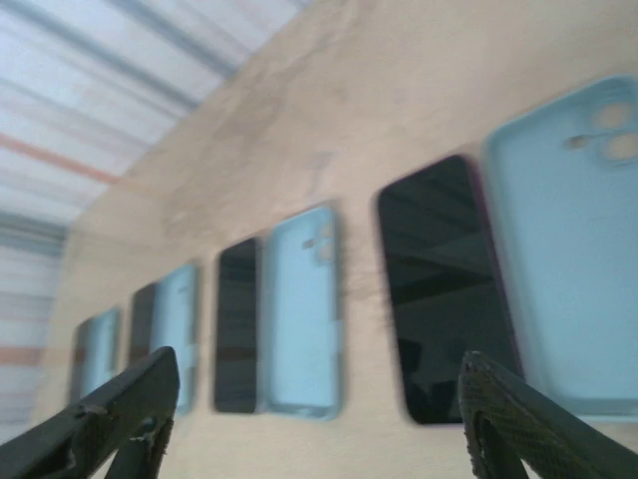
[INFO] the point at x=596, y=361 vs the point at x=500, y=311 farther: the point at x=500, y=311
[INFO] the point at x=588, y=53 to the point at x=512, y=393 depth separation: 13 centimetres
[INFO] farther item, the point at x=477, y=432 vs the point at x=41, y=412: the point at x=41, y=412
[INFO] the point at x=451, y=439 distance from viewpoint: 20 centimetres
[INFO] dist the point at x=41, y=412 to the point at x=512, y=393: 83 centimetres
